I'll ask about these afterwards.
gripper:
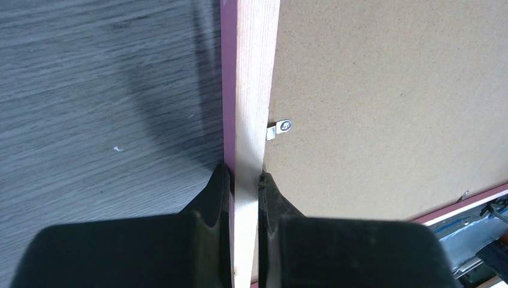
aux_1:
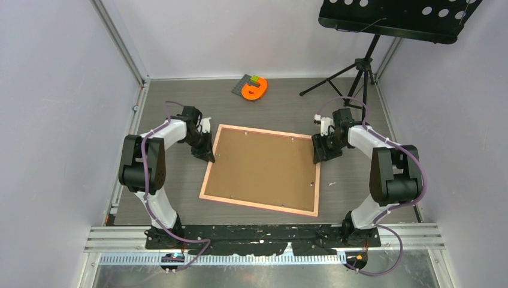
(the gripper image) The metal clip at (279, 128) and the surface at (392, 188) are one hundred sixty-four millimetres apart.
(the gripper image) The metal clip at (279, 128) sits one hundred forty-six millimetres from the camera.
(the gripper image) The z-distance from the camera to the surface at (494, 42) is one hundred seventy-two millimetres.
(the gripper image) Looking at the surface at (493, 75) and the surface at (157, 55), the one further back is the surface at (493, 75).
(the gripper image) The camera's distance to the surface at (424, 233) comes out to thirty-three millimetres.
